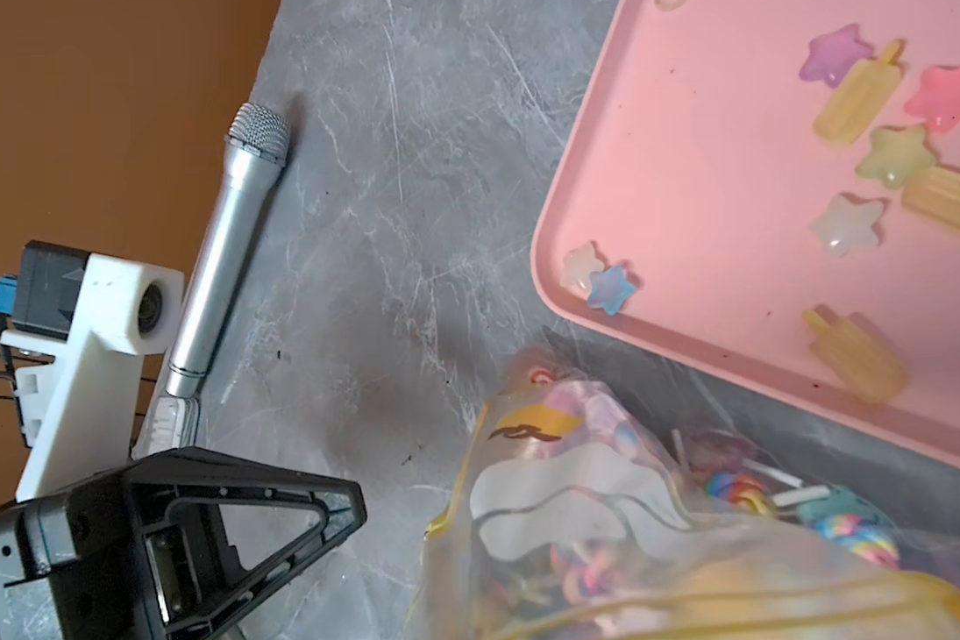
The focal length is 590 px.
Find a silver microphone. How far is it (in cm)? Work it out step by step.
Pixel: (258, 142)
Edges: (189, 397), (267, 108)
Apparent span = √((267 - 189)² + (397 - 108)²) = 299 px
Real span ≈ 23.2 cm
Depth = focal length × real span / apparent span = 590 × 23.2 / 299 = 45.8 cm
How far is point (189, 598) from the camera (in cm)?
20.6
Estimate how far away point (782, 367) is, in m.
0.212
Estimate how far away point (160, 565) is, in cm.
20.0
